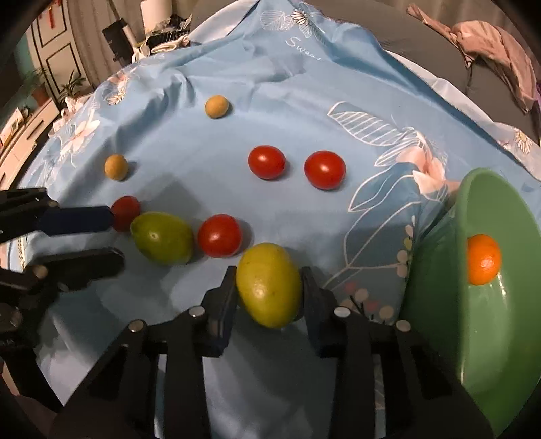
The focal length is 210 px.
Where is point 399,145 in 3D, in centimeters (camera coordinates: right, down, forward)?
(12.1, -7.2, 15.9)

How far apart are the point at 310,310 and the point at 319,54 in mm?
479

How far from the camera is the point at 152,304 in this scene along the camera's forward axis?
11.3 centimetres

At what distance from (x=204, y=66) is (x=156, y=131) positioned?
0.198m

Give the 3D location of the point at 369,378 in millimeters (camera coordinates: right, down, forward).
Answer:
(29, 47, 44)

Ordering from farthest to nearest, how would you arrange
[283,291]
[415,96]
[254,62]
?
[415,96], [254,62], [283,291]

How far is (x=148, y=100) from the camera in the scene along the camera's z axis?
0.179 m

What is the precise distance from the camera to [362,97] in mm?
242

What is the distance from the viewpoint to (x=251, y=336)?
0.107m

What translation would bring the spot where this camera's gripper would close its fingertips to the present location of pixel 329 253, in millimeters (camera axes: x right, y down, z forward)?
(37, -15, 1)

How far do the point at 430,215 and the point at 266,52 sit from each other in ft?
1.287

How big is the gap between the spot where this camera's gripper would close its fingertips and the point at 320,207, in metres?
0.063

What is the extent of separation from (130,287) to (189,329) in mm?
87

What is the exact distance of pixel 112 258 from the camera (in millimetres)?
81

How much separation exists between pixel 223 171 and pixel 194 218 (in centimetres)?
4.9

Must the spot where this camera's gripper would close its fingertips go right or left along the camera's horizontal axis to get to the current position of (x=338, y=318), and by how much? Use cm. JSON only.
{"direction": "right", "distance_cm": 2.5}

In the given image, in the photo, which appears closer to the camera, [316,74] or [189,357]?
[189,357]

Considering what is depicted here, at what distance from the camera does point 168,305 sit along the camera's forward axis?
114 mm

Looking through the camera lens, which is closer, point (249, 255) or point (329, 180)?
point (249, 255)

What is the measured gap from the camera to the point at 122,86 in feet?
0.881

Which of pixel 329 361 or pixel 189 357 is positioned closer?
pixel 189 357

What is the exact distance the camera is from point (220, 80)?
0.201m

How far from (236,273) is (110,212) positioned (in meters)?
0.092

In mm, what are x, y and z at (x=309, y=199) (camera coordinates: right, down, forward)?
(29, -17, 156)

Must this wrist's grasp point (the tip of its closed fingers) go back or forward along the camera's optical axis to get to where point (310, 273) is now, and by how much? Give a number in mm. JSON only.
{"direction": "back", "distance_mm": 21}

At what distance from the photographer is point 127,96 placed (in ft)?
0.747

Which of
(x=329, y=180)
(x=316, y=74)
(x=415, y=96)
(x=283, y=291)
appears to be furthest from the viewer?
(x=415, y=96)
